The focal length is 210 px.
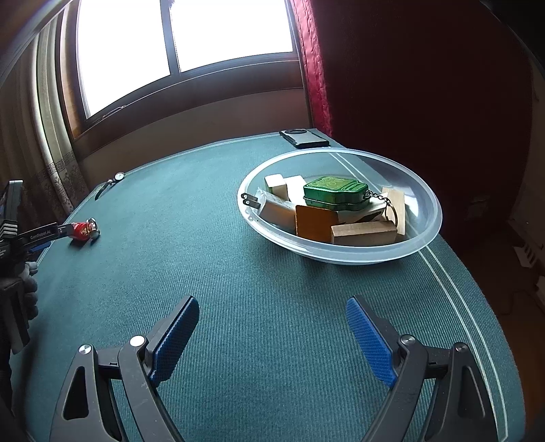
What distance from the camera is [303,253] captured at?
0.146m

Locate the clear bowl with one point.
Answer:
(422, 193)

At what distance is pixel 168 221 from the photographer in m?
0.256

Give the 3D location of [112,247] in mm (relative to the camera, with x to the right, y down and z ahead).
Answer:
(-227, 12, 233)

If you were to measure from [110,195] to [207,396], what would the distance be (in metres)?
0.516

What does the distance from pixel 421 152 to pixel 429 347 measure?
67.1cm

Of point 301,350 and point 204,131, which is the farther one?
point 204,131

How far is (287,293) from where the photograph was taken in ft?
0.525

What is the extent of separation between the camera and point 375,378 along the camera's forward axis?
101 mm

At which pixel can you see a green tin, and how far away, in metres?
[336, 191], 0.179 metres

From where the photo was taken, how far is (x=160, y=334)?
0.072 meters

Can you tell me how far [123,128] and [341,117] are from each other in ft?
2.546

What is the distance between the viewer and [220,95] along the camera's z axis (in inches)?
22.85

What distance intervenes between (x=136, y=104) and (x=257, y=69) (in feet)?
1.514

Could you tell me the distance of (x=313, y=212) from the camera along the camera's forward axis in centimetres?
16.7

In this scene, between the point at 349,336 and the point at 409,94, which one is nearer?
the point at 349,336

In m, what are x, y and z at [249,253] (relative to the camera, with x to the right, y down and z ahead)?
(-0.023, 0.013, 0.197)

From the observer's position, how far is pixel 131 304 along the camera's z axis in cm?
16.2

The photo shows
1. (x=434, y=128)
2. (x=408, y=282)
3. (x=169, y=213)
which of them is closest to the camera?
(x=408, y=282)
